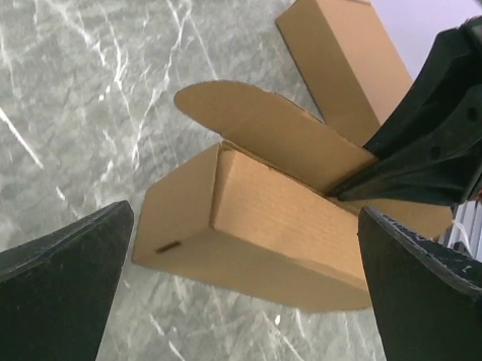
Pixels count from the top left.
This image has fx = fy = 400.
The cardboard box seen at column 243, row 220 lies ahead of the gripper tips, along the gripper axis, by 3.4 cm.
